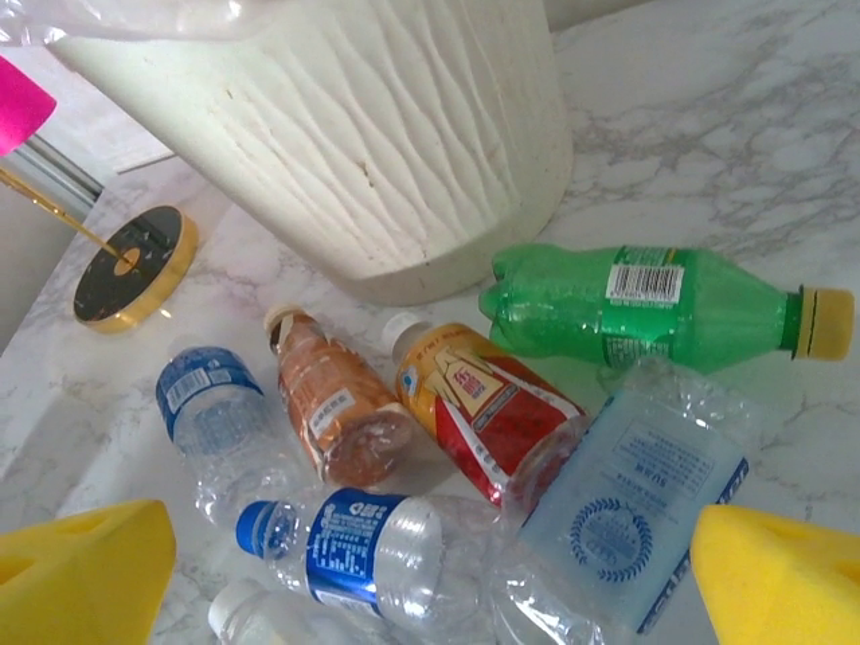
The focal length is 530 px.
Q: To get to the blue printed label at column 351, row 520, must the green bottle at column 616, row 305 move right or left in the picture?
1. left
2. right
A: 1
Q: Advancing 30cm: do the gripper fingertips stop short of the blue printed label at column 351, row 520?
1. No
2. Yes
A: 1
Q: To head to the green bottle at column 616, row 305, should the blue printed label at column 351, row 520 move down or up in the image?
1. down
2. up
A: 2
